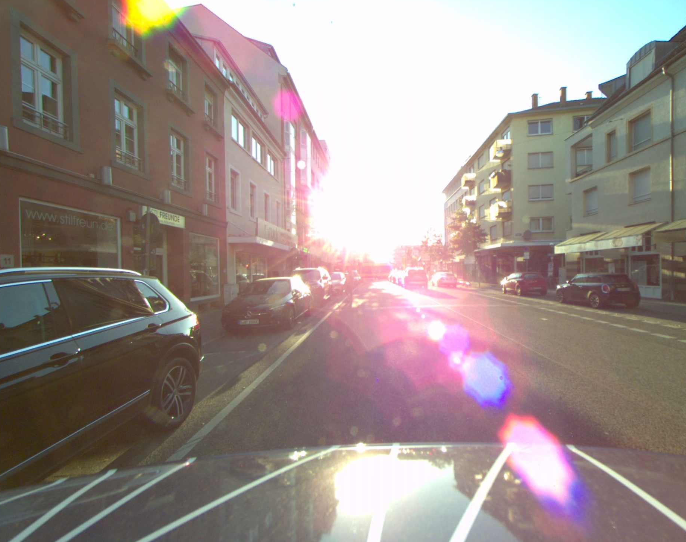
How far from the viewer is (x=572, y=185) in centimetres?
2071

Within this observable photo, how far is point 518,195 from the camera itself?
30152 mm

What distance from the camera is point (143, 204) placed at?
10.8 meters

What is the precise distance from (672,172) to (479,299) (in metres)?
10.3

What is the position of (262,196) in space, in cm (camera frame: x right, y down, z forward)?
(-454, -438, 2109)

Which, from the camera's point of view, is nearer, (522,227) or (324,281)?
(324,281)

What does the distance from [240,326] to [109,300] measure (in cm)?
574

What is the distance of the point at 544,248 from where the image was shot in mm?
29310

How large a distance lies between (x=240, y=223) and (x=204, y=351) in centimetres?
1032

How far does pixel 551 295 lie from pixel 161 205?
2043 centimetres

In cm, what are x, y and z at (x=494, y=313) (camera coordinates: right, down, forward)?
(548, 154, 1150)

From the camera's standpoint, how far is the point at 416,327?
9.42 m

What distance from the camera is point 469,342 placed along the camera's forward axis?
716 cm

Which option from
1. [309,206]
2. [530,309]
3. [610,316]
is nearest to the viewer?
[610,316]

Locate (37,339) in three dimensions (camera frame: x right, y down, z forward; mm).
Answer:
(-2009, 462, 2647)

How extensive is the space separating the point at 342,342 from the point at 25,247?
23.4 ft

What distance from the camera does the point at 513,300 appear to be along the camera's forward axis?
16562 mm

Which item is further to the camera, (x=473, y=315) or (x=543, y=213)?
(x=543, y=213)

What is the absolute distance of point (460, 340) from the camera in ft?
24.1

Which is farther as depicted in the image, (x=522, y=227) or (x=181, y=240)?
(x=522, y=227)

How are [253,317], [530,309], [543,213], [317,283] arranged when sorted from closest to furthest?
[253,317] < [530,309] < [317,283] < [543,213]

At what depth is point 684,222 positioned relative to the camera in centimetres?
1238

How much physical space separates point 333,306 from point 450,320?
293 inches
